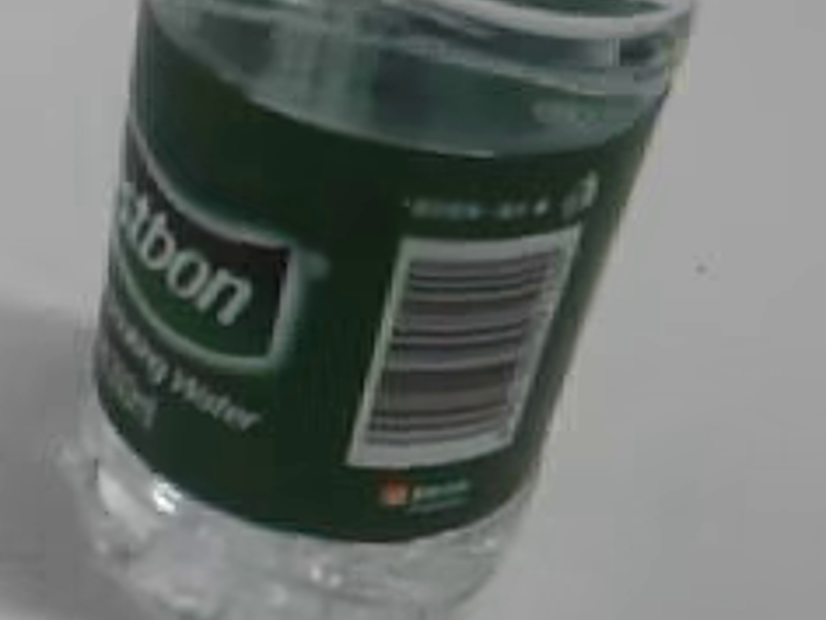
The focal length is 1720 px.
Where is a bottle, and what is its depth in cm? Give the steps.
Pixel: (383, 197)
Edge pixels: (142, 29), (649, 135)
Span in the image = sqrt((649 - 142)^2 + (135 - 29)^2) = 518 px
Real span ≈ 5.4 cm
Distance = focal length * real span / span in the image = 1720 * 5.4 / 518 = 17.9 cm
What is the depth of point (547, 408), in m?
0.201
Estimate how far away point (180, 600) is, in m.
0.211
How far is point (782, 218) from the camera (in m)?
0.319
